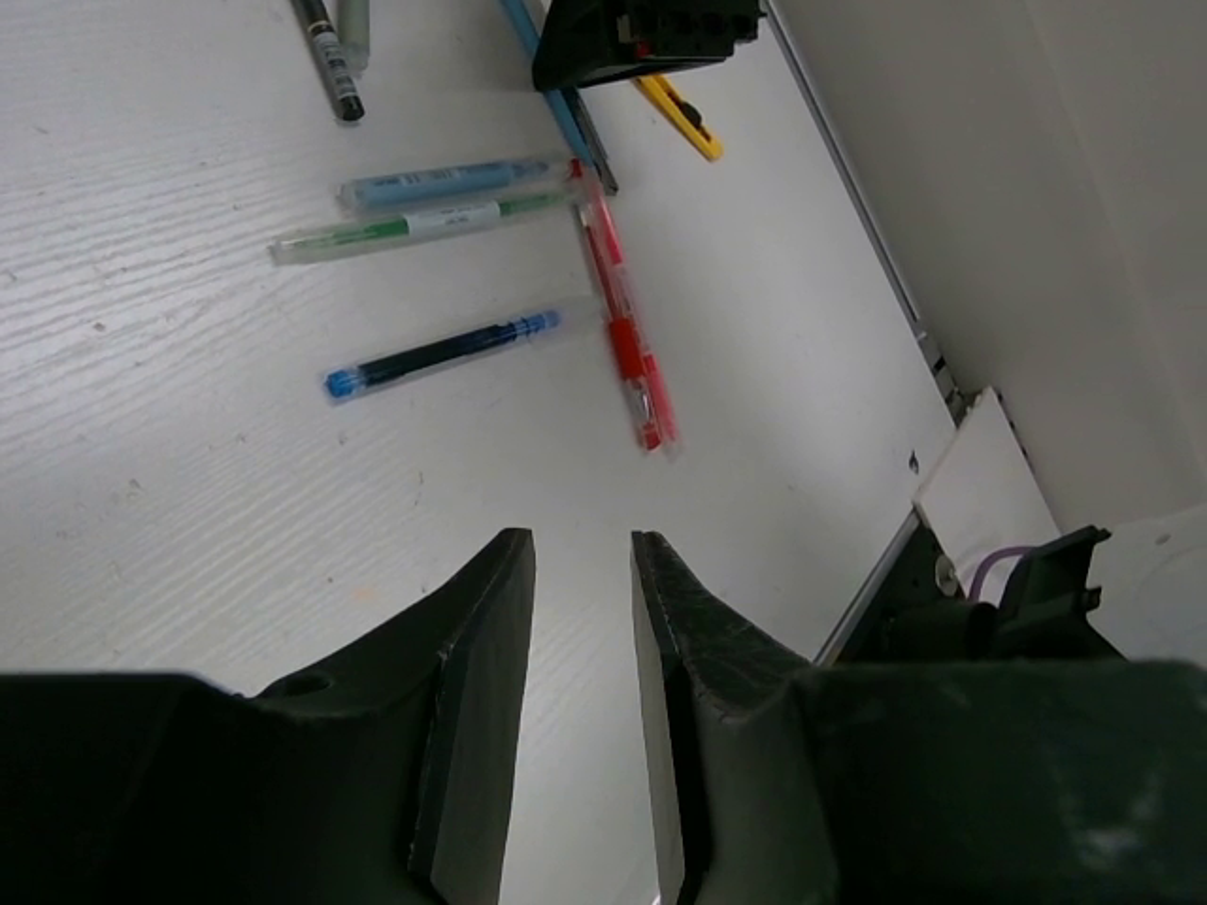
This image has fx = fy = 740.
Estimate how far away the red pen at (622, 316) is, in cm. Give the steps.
Real size ≈ 15.3 cm
Edge pixels: (576, 161), (663, 450)
Size in pixels = √((663 - 576)² + (450 - 161)²) = 302 px
Distance = focal length × real size / size in pixels = 740 × 15.3 / 302 = 37.5 cm
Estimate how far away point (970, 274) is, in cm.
60.5
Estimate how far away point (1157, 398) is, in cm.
56.6
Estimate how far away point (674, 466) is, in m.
0.379
